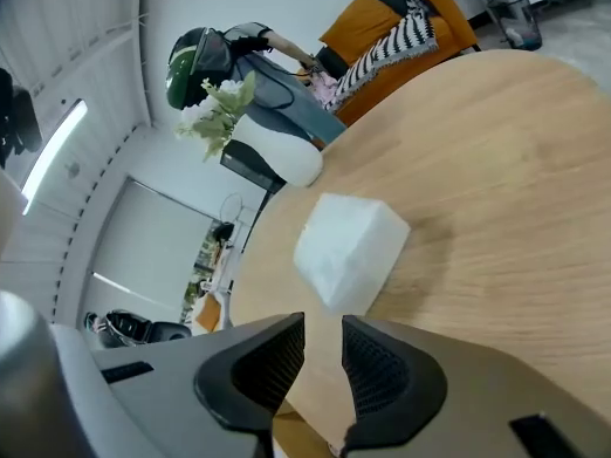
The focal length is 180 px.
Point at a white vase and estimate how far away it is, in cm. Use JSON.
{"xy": [292, 156], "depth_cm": 35.0}
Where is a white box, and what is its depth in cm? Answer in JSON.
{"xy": [351, 239], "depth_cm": 12.9}
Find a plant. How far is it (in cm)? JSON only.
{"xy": [211, 121], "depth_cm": 28.6}
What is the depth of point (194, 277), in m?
2.585
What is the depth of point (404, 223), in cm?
14.4
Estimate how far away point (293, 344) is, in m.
0.090
